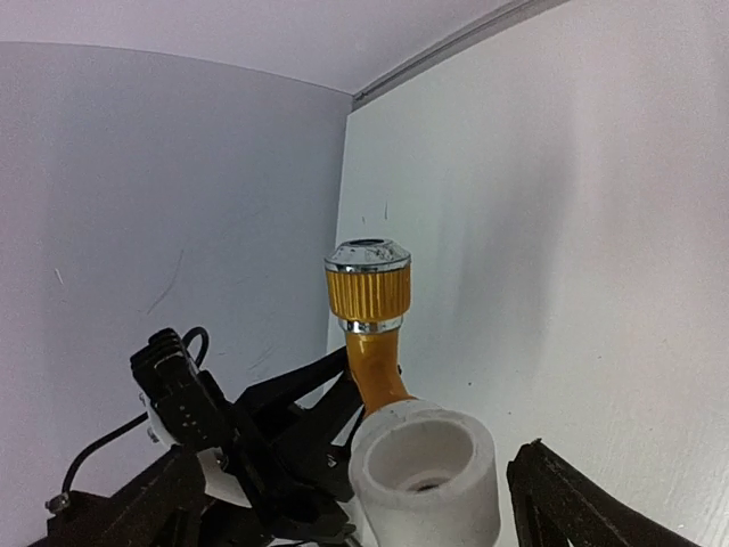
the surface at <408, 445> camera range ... 11.6 centimetres
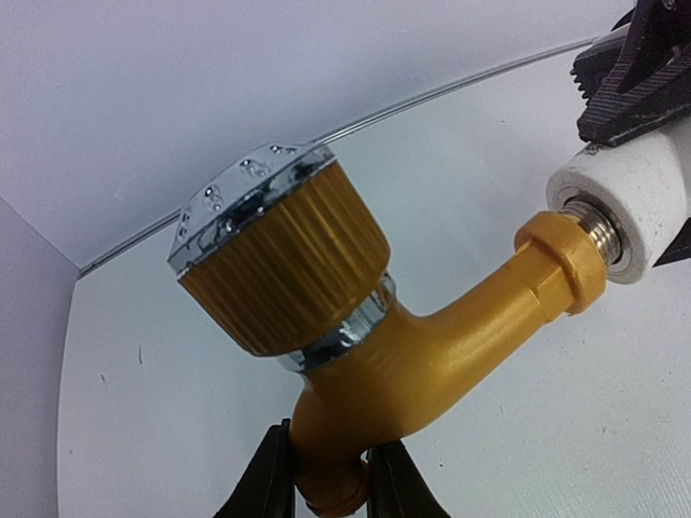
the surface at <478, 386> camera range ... 23.4 centimetres
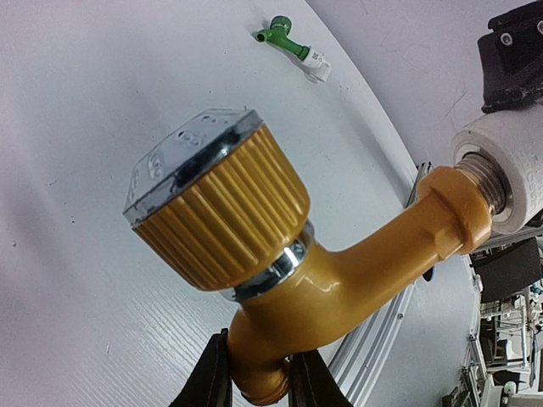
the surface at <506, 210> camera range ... 6.7 centimetres
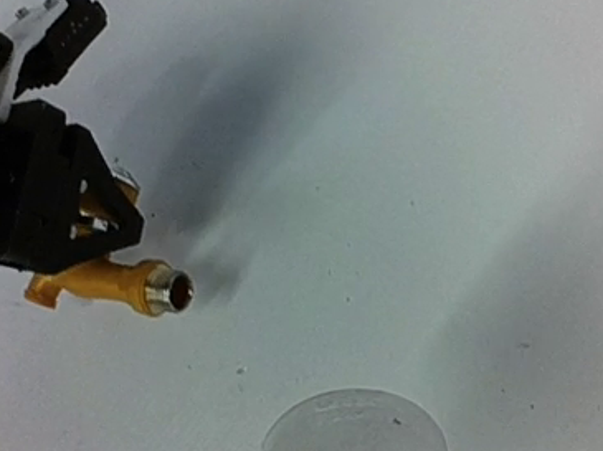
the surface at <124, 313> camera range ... 32.3 centimetres
